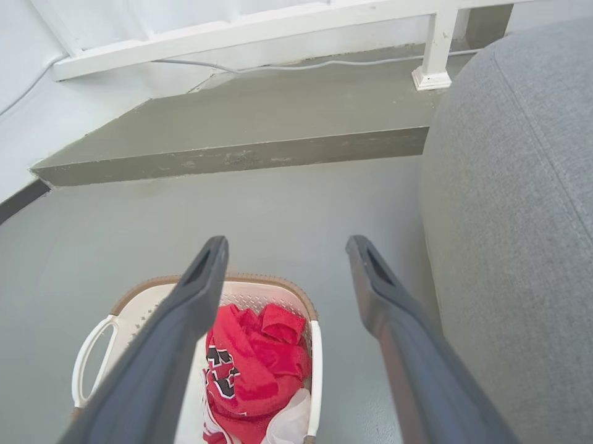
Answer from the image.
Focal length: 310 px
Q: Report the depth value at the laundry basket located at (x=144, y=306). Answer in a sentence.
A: The estimated depth of the laundry basket located at (x=144, y=306) from the camera is 427 mm.
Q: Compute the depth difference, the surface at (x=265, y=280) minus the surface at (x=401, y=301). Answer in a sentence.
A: Along the optical axis, the surface at (x=265, y=280) is offset behind the surface at (x=401, y=301) by 306 mm.
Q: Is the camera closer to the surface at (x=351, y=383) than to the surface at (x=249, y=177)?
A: Yes
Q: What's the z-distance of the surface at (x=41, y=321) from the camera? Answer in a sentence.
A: From the lens, the surface at (x=41, y=321) is about 565 mm away.
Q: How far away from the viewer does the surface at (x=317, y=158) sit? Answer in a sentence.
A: The camera is separated from the surface at (x=317, y=158) by 675 mm.
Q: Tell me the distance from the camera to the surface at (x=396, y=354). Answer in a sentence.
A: The distance between the lens and the surface at (x=396, y=354) is 72 mm.
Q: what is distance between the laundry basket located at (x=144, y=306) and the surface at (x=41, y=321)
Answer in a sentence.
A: The Euclidean distance from the laundry basket located at (x=144, y=306) to the surface at (x=41, y=321) measures 333 mm.
